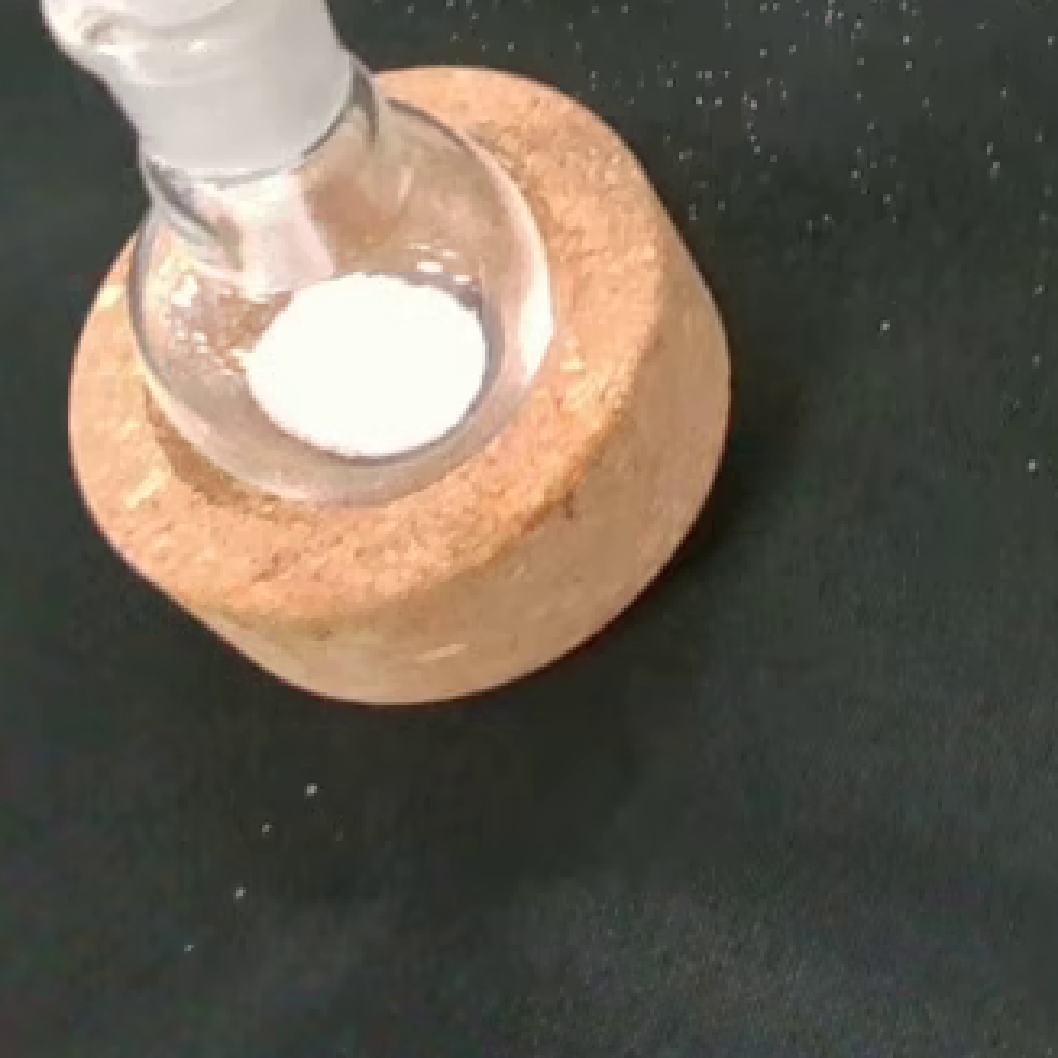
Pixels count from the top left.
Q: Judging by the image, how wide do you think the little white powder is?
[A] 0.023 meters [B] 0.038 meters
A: A
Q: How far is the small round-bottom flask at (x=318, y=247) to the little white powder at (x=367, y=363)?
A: 0.017 meters.
